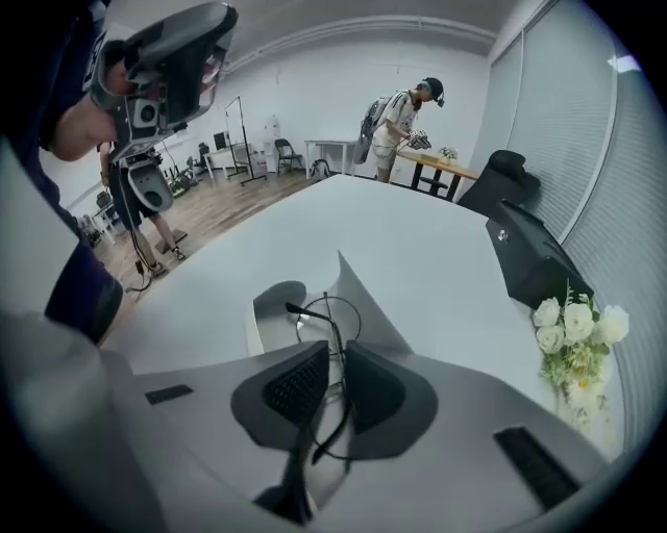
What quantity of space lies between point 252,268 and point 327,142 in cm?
300.5

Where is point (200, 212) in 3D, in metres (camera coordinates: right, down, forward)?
(-2.184, -0.833, 2.022)

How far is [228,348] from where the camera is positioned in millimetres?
122

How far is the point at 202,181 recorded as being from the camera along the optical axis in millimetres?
3281

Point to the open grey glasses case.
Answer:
(270, 311)

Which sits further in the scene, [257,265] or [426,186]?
[426,186]

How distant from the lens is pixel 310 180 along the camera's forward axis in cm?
288.8

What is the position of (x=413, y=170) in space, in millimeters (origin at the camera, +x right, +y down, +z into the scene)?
(1411, -1714, 2446)

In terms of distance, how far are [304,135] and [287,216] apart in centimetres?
375.4

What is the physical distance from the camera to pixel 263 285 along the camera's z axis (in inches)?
6.88

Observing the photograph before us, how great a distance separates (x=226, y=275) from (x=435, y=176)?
2.31m

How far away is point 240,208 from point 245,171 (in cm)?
230.7

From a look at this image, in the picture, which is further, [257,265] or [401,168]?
[401,168]

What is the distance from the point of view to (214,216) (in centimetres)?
192.8

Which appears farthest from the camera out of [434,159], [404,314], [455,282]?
[434,159]

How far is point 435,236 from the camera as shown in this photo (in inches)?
10.22

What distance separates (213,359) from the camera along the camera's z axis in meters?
0.11

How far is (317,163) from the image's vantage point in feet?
8.34
